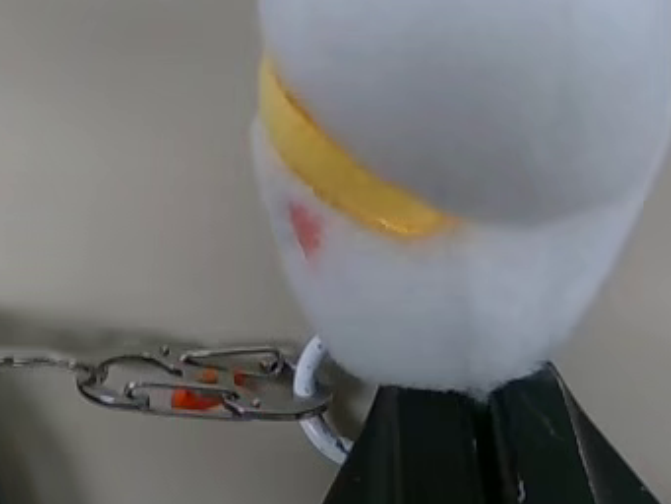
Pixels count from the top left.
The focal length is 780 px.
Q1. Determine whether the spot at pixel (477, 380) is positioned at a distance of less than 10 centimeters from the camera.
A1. yes

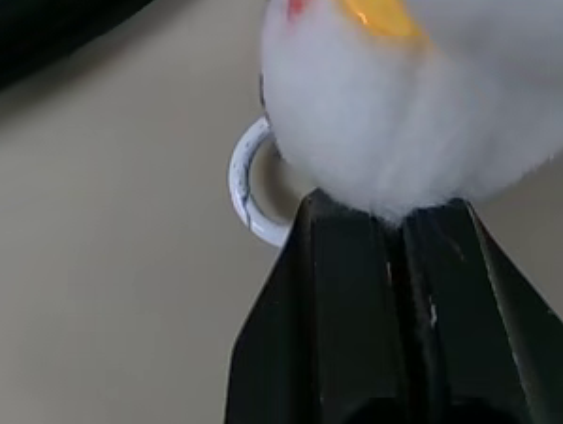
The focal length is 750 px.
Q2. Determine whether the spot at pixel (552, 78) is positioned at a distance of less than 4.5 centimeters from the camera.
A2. no

